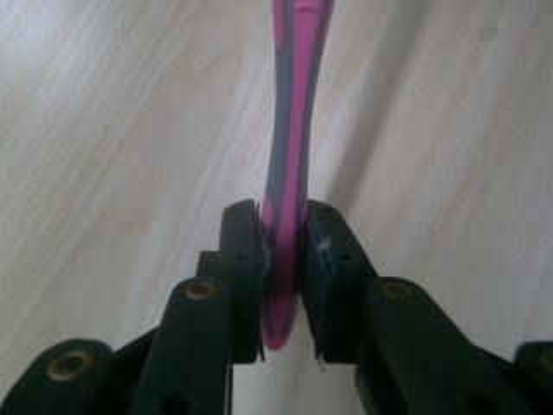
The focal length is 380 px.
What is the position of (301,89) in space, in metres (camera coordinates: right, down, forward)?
(0.004, -0.022, 0.069)

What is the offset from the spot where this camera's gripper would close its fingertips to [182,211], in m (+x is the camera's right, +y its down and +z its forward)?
(-0.036, -0.006, 0.032)

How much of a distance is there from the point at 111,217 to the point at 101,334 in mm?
46

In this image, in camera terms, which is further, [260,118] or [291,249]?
[260,118]

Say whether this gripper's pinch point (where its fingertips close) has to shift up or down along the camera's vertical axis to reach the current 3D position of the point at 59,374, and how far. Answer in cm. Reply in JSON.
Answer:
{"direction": "down", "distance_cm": 1.6}

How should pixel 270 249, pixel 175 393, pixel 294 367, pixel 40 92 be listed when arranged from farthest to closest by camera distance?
pixel 40 92 → pixel 294 367 → pixel 270 249 → pixel 175 393

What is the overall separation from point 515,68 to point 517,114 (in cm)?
1.8

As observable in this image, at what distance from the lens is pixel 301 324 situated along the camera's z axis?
133mm

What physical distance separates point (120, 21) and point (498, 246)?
0.179m

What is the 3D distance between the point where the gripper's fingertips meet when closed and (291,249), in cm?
2.8

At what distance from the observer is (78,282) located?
0.472 ft

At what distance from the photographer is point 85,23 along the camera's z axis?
168mm

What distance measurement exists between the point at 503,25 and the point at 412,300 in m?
0.133

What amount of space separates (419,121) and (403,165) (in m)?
0.018

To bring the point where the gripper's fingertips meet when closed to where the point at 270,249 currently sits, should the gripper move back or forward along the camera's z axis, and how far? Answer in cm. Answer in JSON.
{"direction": "back", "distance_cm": 2.8}

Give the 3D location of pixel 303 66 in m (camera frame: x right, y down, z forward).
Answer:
(0.005, -0.025, 0.067)

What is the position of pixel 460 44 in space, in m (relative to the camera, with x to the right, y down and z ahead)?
(0.069, -0.062, 0.148)

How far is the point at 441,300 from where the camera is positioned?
0.130m

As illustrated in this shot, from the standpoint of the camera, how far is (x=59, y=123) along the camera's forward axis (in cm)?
15.9

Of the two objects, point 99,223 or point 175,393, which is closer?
point 175,393

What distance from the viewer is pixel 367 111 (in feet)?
0.480

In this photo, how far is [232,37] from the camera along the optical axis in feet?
0.521

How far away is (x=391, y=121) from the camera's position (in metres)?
0.145

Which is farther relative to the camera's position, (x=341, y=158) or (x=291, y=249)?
(x=341, y=158)

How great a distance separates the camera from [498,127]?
0.140 metres

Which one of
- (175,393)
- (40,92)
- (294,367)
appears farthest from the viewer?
(40,92)

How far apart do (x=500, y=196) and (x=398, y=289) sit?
0.088 m
